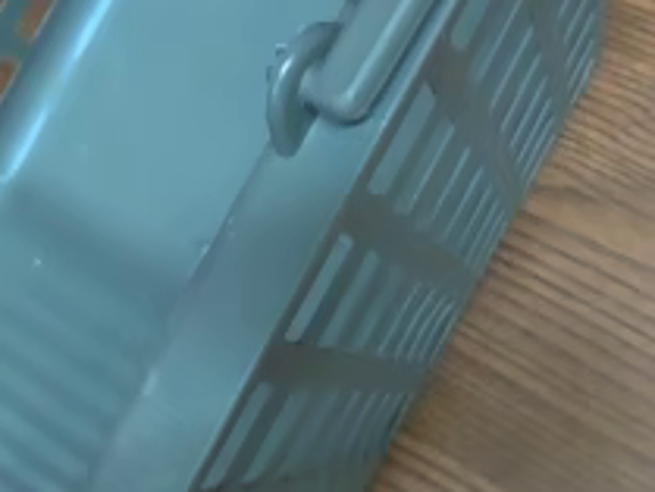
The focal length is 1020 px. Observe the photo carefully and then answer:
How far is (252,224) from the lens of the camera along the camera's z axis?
0.155 m

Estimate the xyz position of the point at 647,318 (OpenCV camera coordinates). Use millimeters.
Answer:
(126, 28, 392)

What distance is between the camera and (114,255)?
1.502 ft

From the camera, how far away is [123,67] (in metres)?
0.473

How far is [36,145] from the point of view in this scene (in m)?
0.481

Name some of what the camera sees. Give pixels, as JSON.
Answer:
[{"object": "grey mesh basket", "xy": [173, 258]}]

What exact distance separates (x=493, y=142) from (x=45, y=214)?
25.8cm

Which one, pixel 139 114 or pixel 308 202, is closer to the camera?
pixel 308 202

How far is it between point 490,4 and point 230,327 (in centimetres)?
9.8

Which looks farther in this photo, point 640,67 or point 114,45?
point 114,45

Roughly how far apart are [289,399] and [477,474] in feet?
0.653

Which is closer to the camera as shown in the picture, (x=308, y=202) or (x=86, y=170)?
(x=308, y=202)

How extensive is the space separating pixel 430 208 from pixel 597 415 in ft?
0.574

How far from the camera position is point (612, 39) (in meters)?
0.415

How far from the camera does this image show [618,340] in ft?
1.294

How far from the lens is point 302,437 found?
0.825ft

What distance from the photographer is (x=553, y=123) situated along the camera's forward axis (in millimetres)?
352

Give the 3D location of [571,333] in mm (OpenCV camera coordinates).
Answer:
(98, 35, 401)
